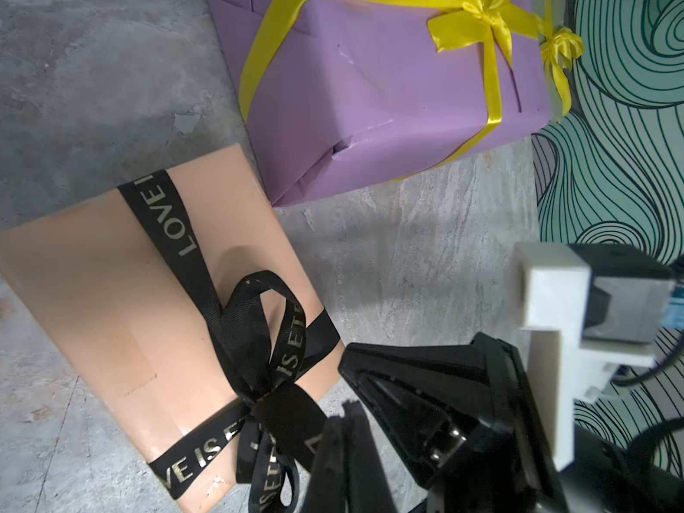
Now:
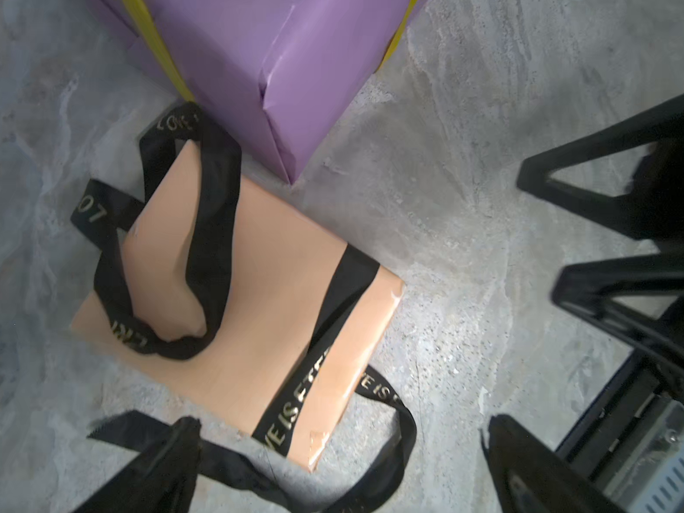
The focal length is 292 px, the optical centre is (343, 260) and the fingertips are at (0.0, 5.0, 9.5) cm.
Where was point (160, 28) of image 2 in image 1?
[290, 38]
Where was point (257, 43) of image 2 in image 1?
[359, 118]
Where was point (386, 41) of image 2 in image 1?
[401, 175]
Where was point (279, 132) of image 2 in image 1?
[319, 175]
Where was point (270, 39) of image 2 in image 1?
[369, 124]
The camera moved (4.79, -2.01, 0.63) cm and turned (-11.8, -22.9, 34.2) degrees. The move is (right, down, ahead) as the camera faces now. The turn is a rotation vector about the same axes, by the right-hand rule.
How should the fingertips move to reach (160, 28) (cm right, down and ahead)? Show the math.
In image 1: (290, 38)
Lens distortion: small, but non-square pixels can throw off triangulation
Depth by eye ≈ 13.6 cm
Right of the camera ≈ -8.5 cm
Down from the camera ≈ -10.2 cm
Offset = (right, down, depth) - fingertips = (-8.5, -10.2, 13.6) - (0.0, 5.0, 9.5) = (-8.5, -15.2, 4.1) cm
Between the fingers? no
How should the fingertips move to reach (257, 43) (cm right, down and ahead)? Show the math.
In image 1: (359, 118)
Lens distortion: small
With the camera's turn undone = (359, 118) rotated by (11.8, 22.9, -34.2) degrees = (365, 10)
Disparity in x = 365 - 257 = 108 px
Pixels from centre = 365 - 343 = 22 px
Depth = (focal length * move right - pixels from centre * move ahead) / disparity = (292 * 4.79 - 22 * 0.63) / 108 = (1398.68 - 13.86) / 108 = 1384.82 / 108 = 12.8 cm
Right of the camera ≈ -3.8 cm
Down from the camera ≈ -8.9 cm
Offset = (right, down, depth) - fingertips = (-3.8, -8.9, 12.8) - (0.0, 5.0, 9.5) = (-3.8, -13.9, 3.3) cm
Between the fingers? no
